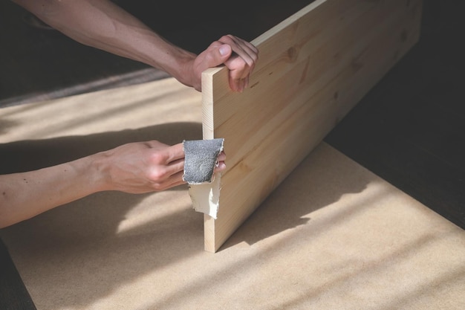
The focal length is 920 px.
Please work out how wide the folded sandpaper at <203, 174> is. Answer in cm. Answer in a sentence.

A grasp on the folded sandpaper at <203, 174> requires a jaw opening of about 4.8 cm.

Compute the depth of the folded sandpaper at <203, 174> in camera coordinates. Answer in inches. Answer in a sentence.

Looking through the camera, the folded sandpaper at <203, 174> is about 49.4 in away.

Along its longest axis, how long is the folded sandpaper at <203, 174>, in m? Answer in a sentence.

The span of the folded sandpaper at <203, 174> along its longest direction is 0.100 m.

